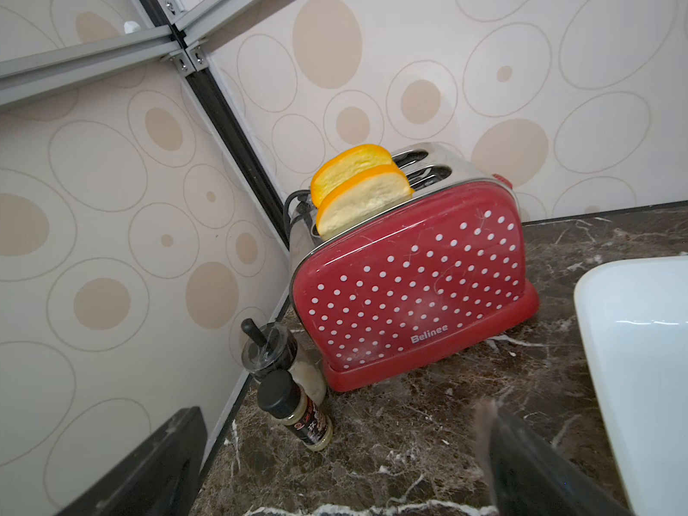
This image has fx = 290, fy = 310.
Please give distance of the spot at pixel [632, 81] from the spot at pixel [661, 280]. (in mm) 249 mm.
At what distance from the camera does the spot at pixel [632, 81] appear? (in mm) 361 mm.
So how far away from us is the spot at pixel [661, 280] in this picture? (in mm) 275 mm.
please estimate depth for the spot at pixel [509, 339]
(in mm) 345 mm.
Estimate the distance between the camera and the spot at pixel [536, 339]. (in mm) 334 mm.
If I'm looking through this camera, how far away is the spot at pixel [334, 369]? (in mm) 358 mm.
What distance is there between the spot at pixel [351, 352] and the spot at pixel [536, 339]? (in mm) 214 mm.
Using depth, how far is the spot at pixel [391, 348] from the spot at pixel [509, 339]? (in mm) 143 mm.
